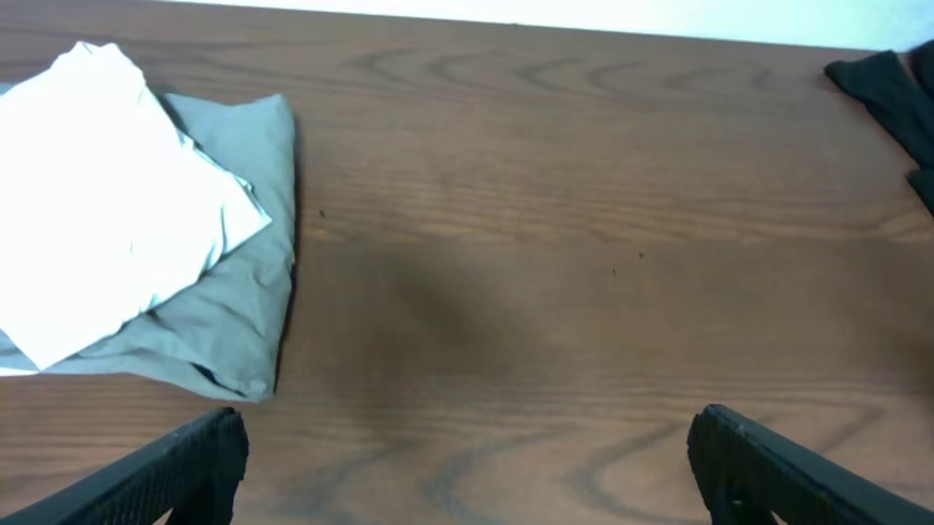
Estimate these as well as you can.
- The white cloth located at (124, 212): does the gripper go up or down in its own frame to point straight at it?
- Down.
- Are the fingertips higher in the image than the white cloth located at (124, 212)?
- No.
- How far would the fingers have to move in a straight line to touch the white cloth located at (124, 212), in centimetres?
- Roughly 34.8 centimetres.
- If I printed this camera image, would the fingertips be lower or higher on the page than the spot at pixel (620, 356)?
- Lower.
